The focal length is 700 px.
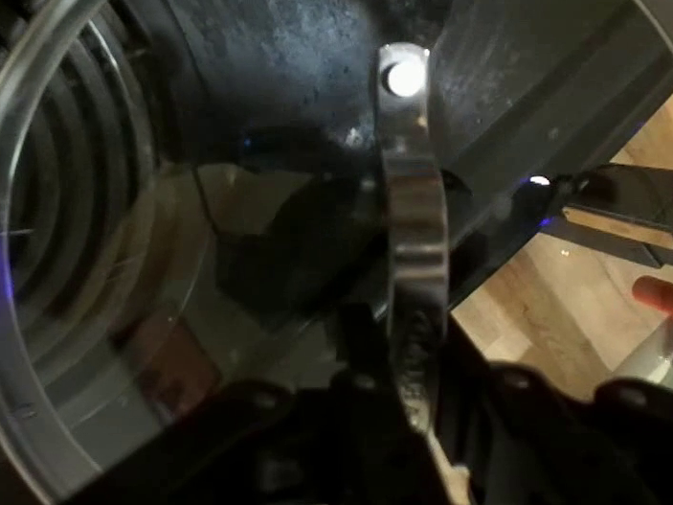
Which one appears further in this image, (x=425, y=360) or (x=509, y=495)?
(x=425, y=360)

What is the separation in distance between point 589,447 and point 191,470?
57 millimetres

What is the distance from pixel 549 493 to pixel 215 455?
0.046 m

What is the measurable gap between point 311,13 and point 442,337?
175 millimetres

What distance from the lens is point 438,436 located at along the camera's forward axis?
0.147m

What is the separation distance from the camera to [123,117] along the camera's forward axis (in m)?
0.259

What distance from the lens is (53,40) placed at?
185 millimetres

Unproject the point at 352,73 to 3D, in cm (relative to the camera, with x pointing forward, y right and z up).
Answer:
(29.0, 0.6, 7.3)

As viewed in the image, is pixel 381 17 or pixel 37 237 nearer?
pixel 37 237

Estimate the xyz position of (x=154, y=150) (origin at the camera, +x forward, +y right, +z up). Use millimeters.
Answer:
(266, -70, 39)

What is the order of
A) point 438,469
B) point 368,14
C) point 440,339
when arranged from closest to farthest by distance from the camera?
point 438,469, point 440,339, point 368,14

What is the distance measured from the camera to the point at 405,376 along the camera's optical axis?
156mm

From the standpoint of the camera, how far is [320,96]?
0.287 m

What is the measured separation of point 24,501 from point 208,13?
0.209 metres

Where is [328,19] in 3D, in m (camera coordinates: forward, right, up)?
(0.285, -0.004, 0.093)

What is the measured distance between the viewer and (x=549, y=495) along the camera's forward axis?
0.095m

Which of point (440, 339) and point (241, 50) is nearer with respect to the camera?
point (440, 339)

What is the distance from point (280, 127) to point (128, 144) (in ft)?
0.199

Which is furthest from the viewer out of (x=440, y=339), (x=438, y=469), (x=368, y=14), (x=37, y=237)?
(x=368, y=14)

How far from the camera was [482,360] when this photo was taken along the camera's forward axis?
13.9cm

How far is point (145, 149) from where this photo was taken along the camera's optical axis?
10.41 inches

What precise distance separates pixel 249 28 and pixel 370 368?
0.175 m

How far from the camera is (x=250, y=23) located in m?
0.266
